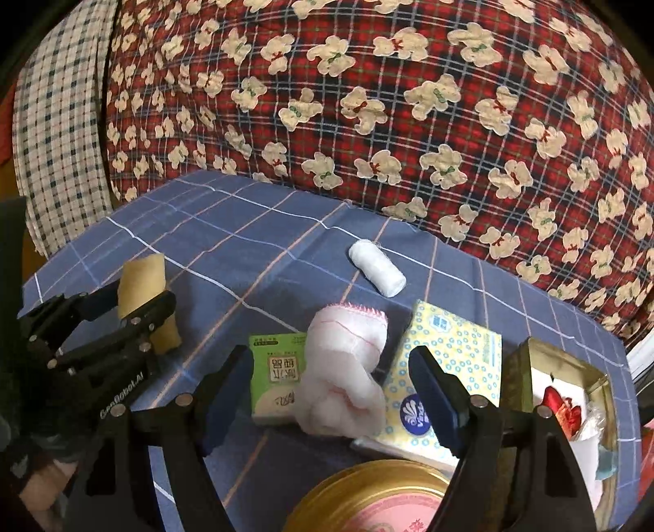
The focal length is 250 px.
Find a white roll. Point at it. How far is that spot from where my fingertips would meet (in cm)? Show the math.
Where the fingertips would meet: pixel (332, 351), depth ≈ 12.9 cm
White roll: pixel (378, 268), depth ≈ 28.3 cm
Ahead = object depth - fingertip depth = 28.3 - 12.9 = 15.4 cm
Right of the fingertips ≈ 5.4 cm
Down from the fingertips ≈ -5.2 cm
Straight-line distance = sqrt(ahead^2 + right^2 + down^2) = sqrt(15.4^2 + 5.4^2 + (-5.2)^2) = 17.1 cm
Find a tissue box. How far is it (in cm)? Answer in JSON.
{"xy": [278, 353], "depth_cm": 17.8}
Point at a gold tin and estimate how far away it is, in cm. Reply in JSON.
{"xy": [339, 497], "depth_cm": 9.7}
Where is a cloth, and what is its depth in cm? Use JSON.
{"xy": [257, 255], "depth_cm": 29.5}
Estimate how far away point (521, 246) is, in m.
0.348
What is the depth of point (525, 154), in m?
0.249
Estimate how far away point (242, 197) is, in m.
0.407
